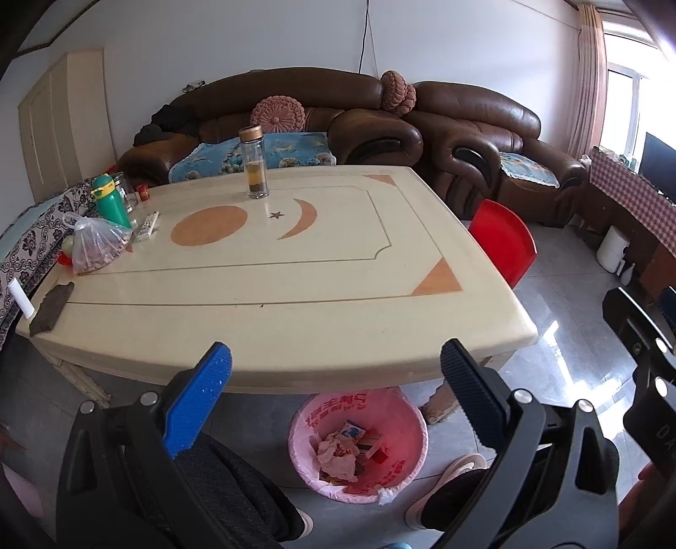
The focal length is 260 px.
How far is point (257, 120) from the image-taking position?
141.5 centimetres

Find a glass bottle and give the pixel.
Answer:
[254,165]

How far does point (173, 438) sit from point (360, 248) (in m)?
0.469

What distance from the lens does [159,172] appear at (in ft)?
3.873

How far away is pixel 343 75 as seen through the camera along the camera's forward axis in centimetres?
146.9

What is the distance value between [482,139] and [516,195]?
1.422ft

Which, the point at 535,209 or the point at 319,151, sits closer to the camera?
the point at 319,151

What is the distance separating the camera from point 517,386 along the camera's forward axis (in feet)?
2.287

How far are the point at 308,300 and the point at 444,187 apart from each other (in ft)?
4.306

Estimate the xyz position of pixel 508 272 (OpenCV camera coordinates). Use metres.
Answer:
(0.450, 0.001, 0.584)

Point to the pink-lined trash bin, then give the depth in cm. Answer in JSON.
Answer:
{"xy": [357, 444], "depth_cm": 55.7}

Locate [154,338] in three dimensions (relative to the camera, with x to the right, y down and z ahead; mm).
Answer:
(-292, 106, 326)

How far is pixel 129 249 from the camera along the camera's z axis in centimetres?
51.3

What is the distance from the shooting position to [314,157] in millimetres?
1209

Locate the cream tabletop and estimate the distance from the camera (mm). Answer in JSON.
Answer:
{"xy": [296, 296], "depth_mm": 406}

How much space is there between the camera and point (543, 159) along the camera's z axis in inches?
57.27

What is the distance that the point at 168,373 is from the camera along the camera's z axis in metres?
0.301

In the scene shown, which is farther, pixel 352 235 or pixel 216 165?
pixel 216 165

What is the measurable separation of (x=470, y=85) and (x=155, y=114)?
249.2 cm

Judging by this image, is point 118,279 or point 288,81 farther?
point 288,81
